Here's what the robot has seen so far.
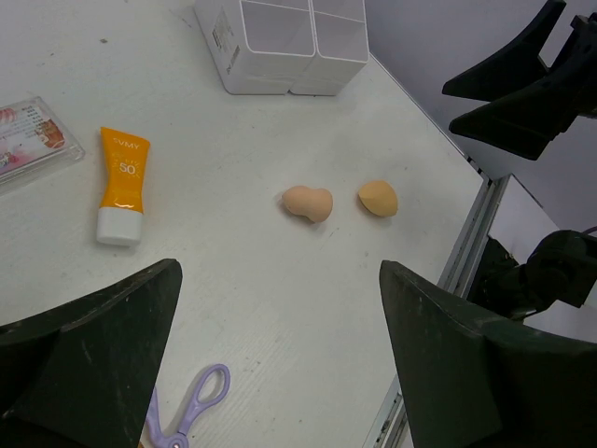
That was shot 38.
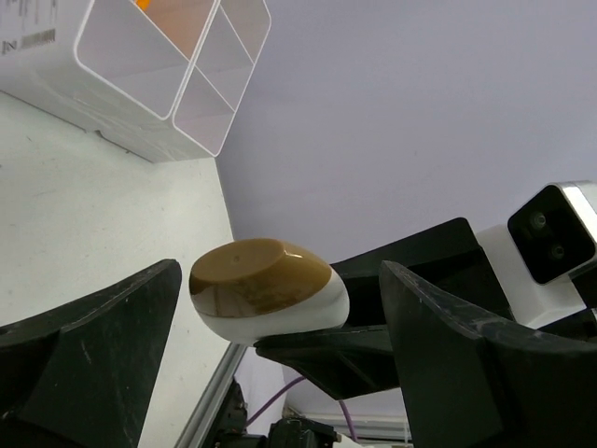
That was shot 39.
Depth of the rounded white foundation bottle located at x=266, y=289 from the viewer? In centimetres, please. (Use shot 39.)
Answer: 13.0
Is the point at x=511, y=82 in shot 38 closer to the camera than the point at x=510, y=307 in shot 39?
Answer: no
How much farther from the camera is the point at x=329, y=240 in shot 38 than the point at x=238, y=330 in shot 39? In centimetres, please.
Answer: 28.4
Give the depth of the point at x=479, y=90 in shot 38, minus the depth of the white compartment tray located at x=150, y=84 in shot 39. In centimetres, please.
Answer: 10.5
